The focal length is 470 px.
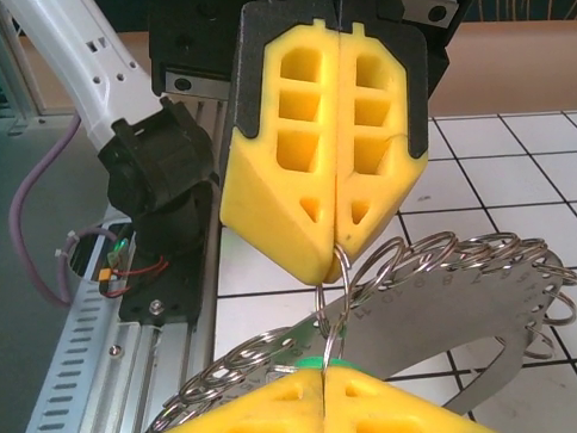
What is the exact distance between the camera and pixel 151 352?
40.8 centimetres

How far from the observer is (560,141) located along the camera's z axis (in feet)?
2.063

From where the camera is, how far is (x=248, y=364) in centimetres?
12.3

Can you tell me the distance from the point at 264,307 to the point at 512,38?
56.0cm

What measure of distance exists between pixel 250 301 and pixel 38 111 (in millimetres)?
491

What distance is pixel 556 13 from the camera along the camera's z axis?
2.195 ft

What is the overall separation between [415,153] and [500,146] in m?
0.571

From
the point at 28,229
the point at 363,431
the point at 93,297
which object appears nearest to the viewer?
the point at 363,431

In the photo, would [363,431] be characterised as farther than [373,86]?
No

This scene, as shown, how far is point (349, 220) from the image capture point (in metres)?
0.111

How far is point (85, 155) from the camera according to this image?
635 mm

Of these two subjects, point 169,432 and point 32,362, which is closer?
point 169,432

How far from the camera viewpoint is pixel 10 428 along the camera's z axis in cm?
36.0

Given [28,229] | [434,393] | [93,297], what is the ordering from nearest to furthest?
[434,393], [93,297], [28,229]

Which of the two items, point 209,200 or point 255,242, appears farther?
point 209,200

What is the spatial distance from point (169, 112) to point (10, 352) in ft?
0.808

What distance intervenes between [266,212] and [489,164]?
552mm

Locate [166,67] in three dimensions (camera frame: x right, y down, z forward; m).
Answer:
(-0.042, -0.051, 0.163)

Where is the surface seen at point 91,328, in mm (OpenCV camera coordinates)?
(-175, 100, 425)

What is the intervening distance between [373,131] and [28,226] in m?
0.519

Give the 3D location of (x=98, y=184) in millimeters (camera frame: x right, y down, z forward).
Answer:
(-232, -39, 586)

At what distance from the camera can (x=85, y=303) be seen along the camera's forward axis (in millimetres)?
446

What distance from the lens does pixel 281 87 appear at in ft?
0.377
